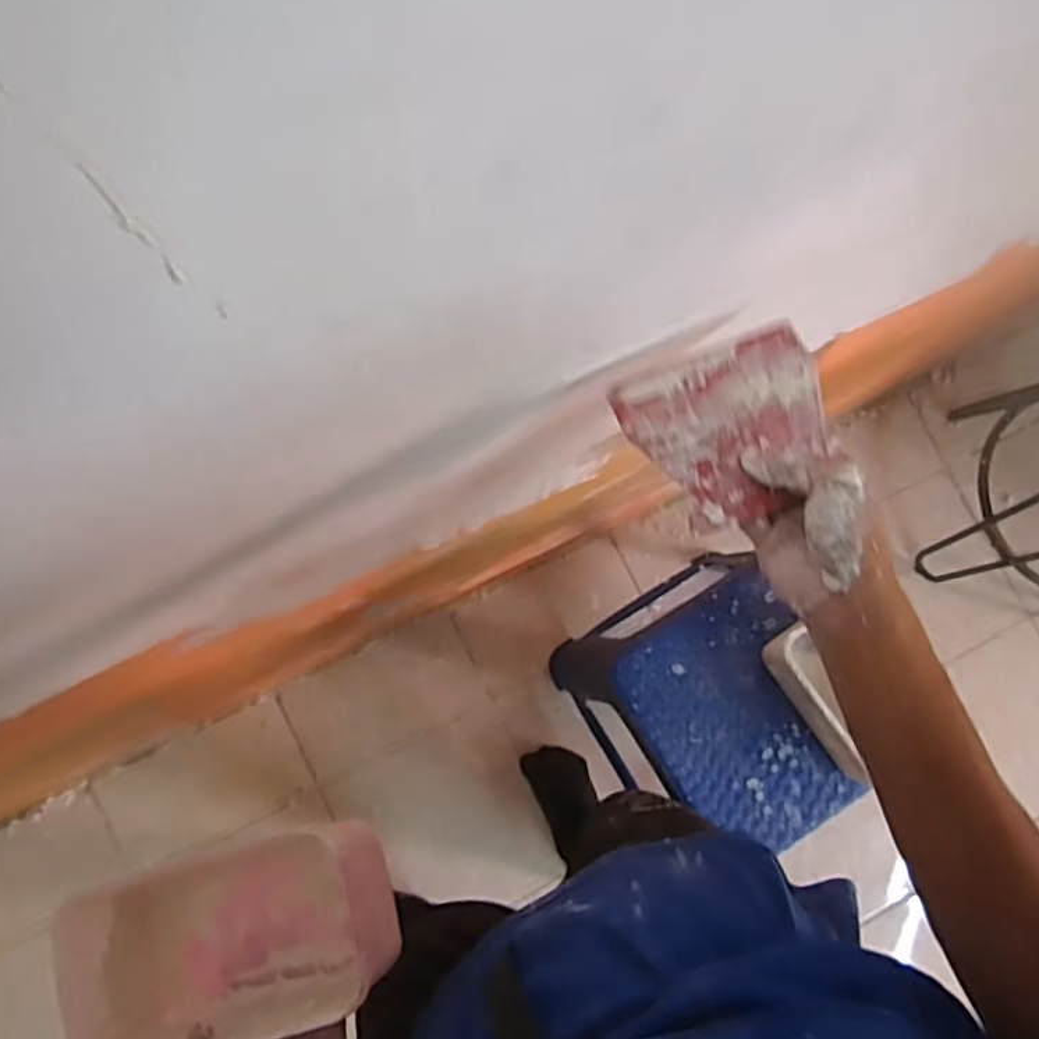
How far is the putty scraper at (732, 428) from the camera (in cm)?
47.2
